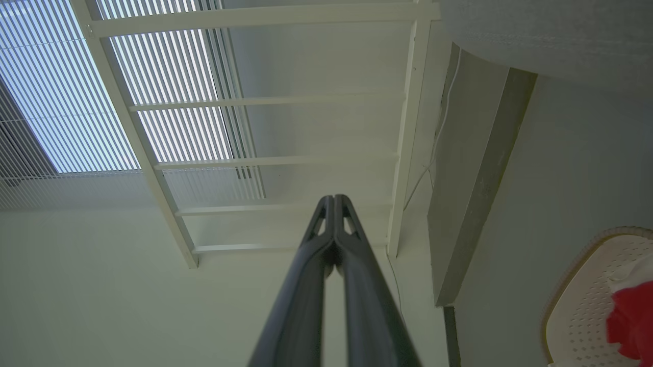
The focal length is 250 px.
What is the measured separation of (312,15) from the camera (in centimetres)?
61.5

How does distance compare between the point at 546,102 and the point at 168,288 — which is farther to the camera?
the point at 168,288

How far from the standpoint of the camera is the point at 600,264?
32.1 centimetres

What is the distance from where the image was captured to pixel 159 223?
3.843 ft

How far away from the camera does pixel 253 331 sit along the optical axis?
97.4cm

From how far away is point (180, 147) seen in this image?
0.888 meters

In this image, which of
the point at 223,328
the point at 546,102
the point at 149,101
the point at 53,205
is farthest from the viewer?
the point at 53,205

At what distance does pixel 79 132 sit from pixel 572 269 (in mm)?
1679

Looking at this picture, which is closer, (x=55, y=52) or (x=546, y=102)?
(x=546, y=102)

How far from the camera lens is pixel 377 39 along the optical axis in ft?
2.779

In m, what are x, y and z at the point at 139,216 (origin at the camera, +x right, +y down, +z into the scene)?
(-0.905, 0.167, 1.186)

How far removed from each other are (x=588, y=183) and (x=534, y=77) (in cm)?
26.3

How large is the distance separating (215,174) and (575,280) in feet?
3.644

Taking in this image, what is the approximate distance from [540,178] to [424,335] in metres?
0.759

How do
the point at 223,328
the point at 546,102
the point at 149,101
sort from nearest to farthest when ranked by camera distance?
the point at 546,102 → the point at 149,101 → the point at 223,328

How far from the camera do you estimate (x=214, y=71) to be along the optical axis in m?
0.764

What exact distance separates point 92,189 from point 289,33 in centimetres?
123.7

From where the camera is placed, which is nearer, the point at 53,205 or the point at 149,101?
the point at 149,101

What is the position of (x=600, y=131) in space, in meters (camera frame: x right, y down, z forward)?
(0.490, -0.091, 0.415)

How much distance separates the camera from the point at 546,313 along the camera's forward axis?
1.236 feet

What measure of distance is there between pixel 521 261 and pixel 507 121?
36.1 centimetres

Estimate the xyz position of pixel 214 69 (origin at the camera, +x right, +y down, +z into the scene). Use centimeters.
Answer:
(-34.3, -35.2, 76.1)

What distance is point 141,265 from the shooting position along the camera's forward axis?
110.1 cm
